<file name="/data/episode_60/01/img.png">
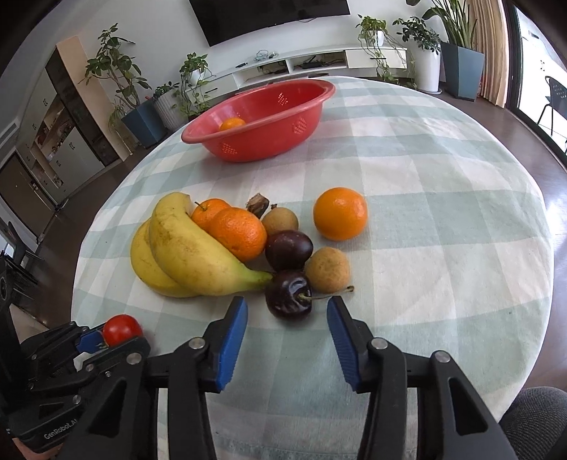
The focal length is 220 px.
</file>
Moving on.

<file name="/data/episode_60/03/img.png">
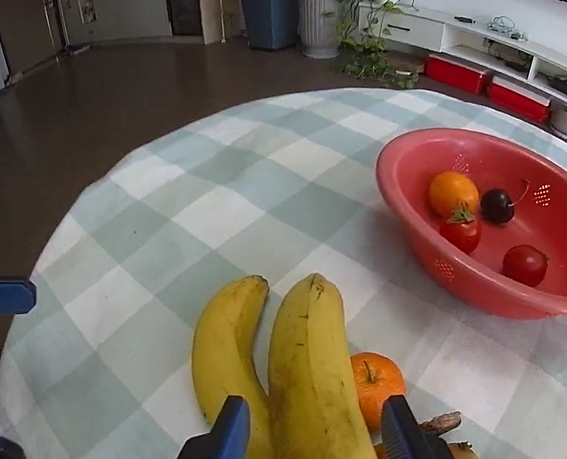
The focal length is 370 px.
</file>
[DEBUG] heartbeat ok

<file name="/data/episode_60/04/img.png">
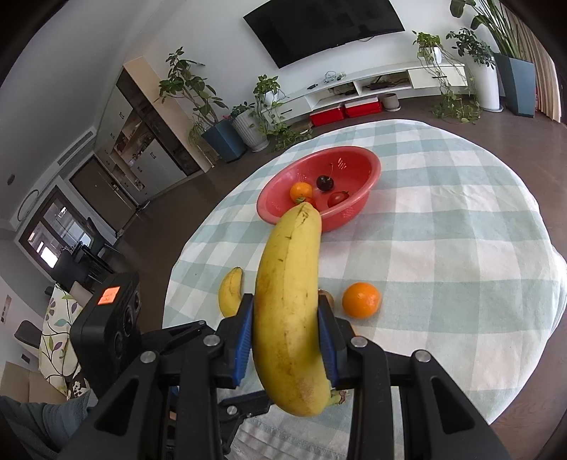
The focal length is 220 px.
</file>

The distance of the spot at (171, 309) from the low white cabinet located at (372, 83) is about 226.5 centimeters.
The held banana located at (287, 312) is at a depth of 9.7 centimeters.
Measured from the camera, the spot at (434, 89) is 128.2 centimeters away.
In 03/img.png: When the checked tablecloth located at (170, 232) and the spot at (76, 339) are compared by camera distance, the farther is the checked tablecloth located at (170, 232).
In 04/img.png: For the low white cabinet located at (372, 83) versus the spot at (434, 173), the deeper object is the low white cabinet located at (372, 83).
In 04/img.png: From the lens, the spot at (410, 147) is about 34.0 centimeters away.
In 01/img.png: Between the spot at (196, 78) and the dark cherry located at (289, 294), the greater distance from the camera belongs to the spot at (196, 78).
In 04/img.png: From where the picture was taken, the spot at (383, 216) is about 27.1 centimeters away.
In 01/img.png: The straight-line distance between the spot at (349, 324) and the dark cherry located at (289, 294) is 3.9 centimeters.
